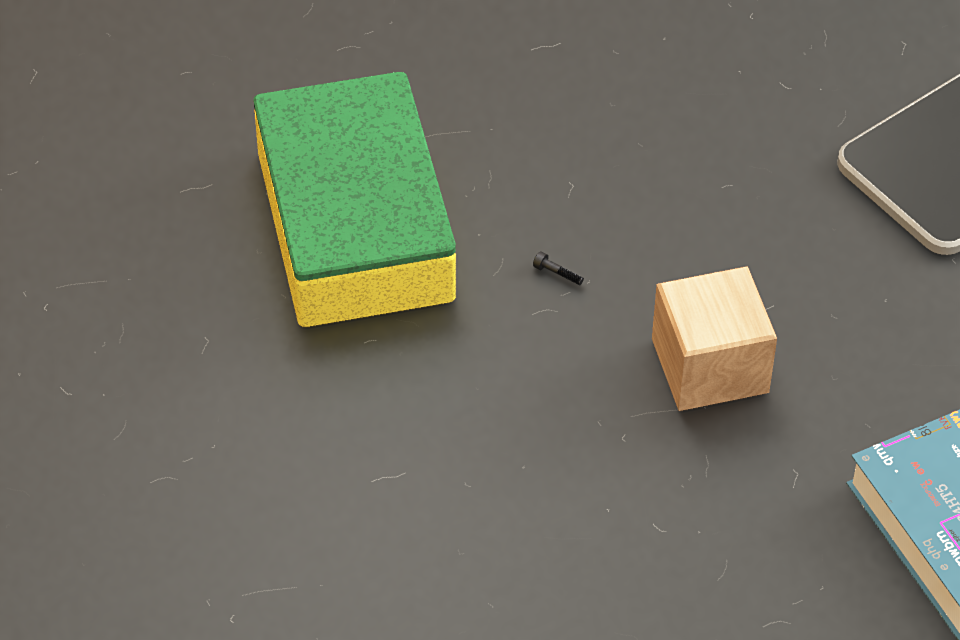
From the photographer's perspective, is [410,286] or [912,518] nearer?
[912,518]

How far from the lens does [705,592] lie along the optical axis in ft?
3.560

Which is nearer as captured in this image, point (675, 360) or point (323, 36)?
point (675, 360)

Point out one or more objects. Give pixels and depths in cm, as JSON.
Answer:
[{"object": "bolt", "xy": [555, 268], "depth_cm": 118.2}]

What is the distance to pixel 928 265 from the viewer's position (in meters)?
1.192

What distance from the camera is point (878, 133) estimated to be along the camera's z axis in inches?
48.39

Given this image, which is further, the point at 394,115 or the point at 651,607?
the point at 394,115

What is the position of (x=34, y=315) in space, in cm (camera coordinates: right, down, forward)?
(-19.1, -0.2, 117.1)

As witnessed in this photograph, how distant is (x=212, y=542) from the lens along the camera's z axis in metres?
1.098

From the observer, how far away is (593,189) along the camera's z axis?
1218mm

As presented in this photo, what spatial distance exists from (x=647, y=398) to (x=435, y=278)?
0.104 m

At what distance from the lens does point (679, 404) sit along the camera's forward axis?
1.136m

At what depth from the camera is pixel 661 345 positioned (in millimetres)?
1147

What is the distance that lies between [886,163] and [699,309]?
14.6cm

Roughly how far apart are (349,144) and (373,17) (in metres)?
0.121

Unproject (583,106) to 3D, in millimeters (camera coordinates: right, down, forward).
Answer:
(47, -98, 1250)

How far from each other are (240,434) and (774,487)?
0.727ft

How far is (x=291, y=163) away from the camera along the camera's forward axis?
46.31 inches
